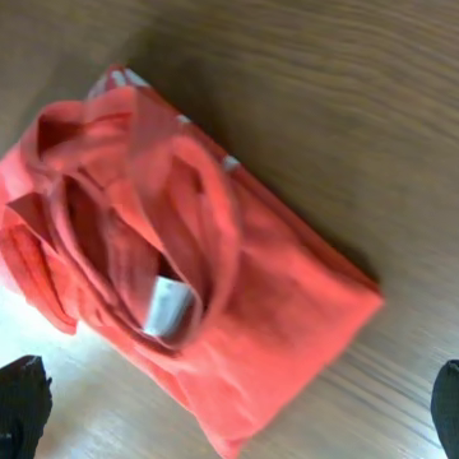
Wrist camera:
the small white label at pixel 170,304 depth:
235 millimeters
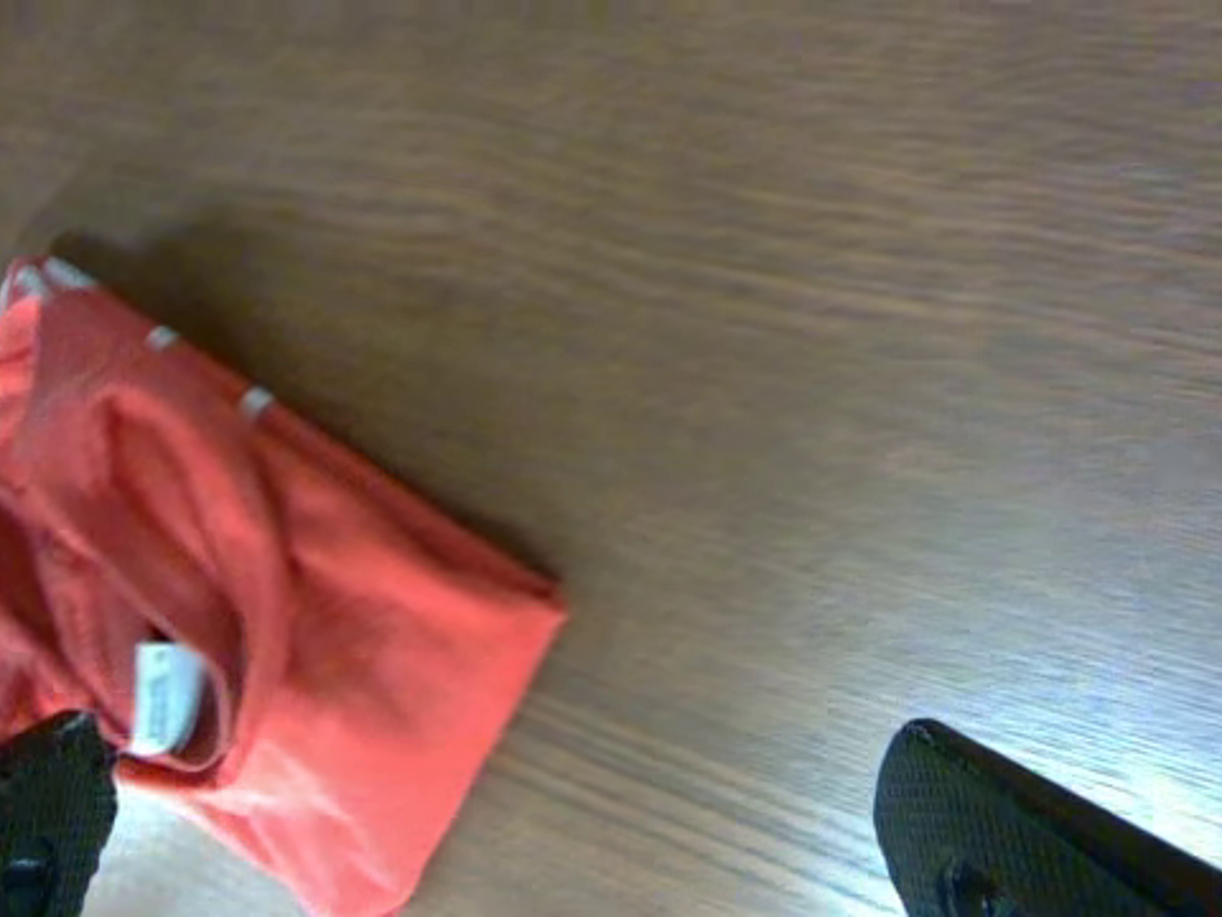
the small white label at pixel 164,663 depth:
246 millimeters
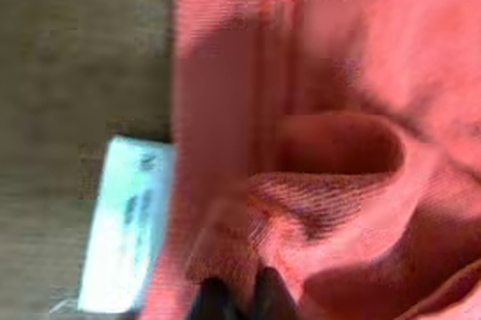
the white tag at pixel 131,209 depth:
107 millimeters
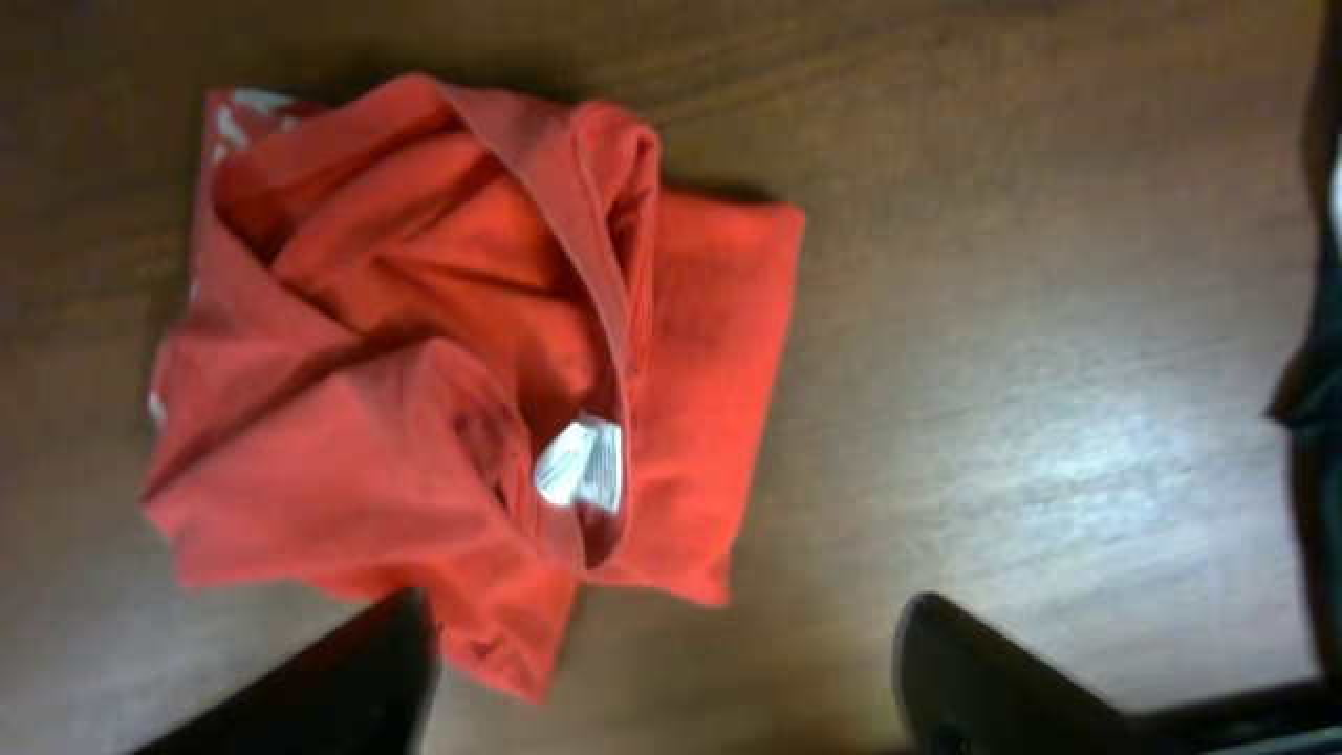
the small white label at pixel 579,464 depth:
241 millimeters
